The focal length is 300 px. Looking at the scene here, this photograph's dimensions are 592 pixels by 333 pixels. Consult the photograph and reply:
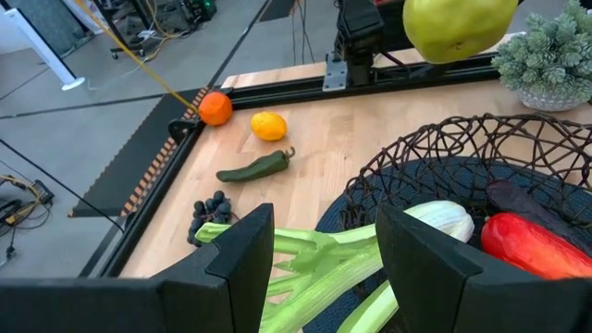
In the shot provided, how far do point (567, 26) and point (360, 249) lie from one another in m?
0.428

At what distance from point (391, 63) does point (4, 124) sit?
4571mm

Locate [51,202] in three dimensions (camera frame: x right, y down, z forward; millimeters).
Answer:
(-1785, 237, 2139)

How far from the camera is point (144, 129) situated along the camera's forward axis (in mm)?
2525

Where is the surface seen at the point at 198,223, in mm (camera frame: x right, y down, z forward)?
(-148, 80, 442)

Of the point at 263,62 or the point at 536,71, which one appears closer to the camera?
the point at 536,71

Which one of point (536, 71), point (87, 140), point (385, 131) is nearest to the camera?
point (536, 71)

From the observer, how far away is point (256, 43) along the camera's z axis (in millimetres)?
3315

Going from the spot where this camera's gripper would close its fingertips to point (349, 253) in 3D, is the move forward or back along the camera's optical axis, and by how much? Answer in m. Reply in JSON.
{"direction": "forward", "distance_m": 0.140}

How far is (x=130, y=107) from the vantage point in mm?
2933

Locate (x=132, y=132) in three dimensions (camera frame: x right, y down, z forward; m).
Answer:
(-1.431, -0.316, 2.571)

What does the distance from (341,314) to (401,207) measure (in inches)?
5.73

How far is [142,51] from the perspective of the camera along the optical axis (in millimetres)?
4038

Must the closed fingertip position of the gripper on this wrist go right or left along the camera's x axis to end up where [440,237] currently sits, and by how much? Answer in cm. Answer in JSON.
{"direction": "right", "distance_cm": 2.7}

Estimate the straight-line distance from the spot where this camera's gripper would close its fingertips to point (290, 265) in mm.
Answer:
129

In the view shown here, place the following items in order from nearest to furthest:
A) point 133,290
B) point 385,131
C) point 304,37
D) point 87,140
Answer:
point 133,290 → point 385,131 → point 87,140 → point 304,37

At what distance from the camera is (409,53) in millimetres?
695

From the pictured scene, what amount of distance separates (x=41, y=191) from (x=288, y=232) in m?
2.715

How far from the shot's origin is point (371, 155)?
506mm

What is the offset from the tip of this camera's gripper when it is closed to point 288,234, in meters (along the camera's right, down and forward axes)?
(-0.018, 0.034, 0.133)

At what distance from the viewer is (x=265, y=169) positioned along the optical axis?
1.699ft

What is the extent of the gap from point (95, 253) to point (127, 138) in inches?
46.28

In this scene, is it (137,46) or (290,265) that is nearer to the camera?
(290,265)

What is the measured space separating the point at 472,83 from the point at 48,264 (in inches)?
87.54

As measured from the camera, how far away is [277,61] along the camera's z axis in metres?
2.868

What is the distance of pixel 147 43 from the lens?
4.203 meters

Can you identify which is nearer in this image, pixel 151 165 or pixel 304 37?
pixel 151 165
